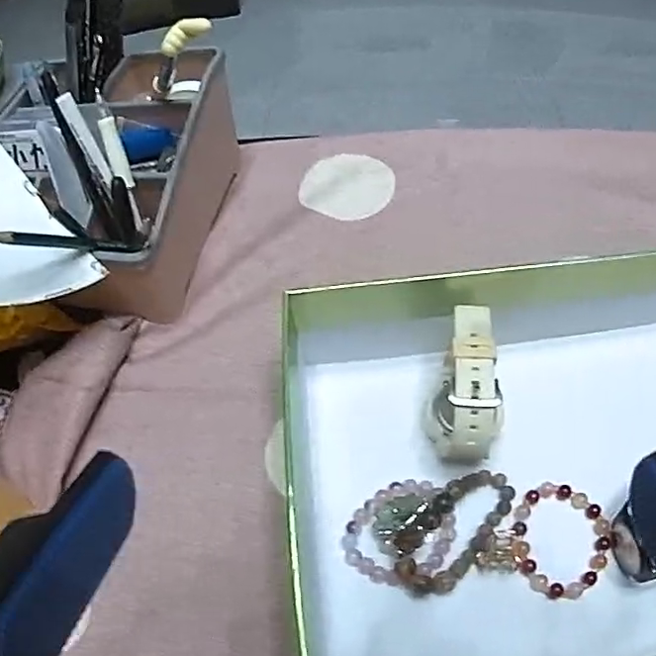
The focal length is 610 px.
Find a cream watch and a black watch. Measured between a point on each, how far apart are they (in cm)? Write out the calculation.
Cream watch: at (465, 415), depth: about 27.5 cm
Black watch: at (635, 571), depth: about 25.3 cm
Offset across the image: about 11.6 cm
Depth offset = 27.5 - 25.3 = 2.2 cm
Total distance = sqrt(offset across the image^2 + depth offset^2) = sqrt(11.6^2 + 2.2^2) = 11.8 cm
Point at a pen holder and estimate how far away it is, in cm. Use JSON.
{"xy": [184, 200], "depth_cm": 36.8}
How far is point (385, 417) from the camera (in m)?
0.332
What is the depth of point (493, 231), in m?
0.420
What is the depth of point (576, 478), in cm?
30.5
